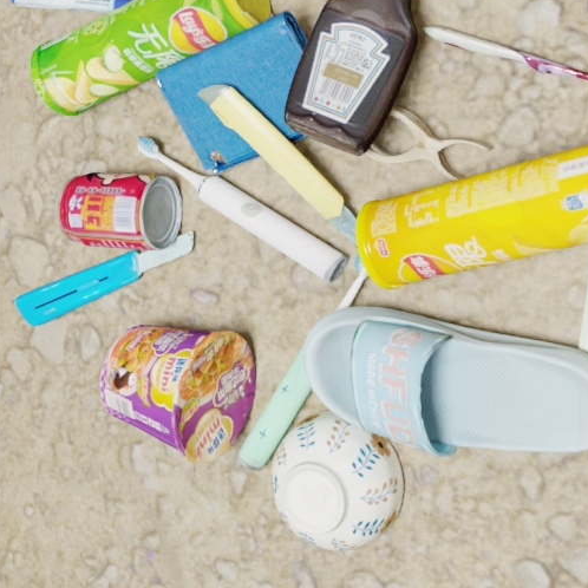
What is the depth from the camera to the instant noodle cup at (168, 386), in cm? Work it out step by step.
Edges: (100, 389), (255, 389)
True span across the view ≈ 13.3 cm
Span in pixels = 255 − 100 = 155 px
Focal length ≈ 1080 px
Distance = focal length × true span ÷ span in pixels = 1080 × 13.3 ÷ 155 = 92.7 cm
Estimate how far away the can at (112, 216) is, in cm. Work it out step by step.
Edges: (58, 208), (182, 213)
True span across the view ≈ 10.9 cm
Span in pixels = √((182 − 58)² + (213 − 208)²) = 124 px
Distance = focal length × true span ÷ span in pixels = 1080 × 10.9 ÷ 124 = 94.9 cm
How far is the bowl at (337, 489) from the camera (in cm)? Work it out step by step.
Edges: (330, 411), (330, 550)
True span across the view ≈ 11.3 cm
Span in pixels = 550 − 411 = 139 px
Distance = focal length × true span ÷ span in pixels = 1080 × 11.3 ÷ 139 = 87.8 cm
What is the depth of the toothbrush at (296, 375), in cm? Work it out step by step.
Edges: (365, 270), (247, 468)
True span across the view ≈ 19.3 cm
Span in pixels = √((365 − 247)² + (468 − 270)²) = 230 px
Distance = focal length × true span ÷ span in pixels = 1080 × 19.3 ÷ 230 = 90.6 cm
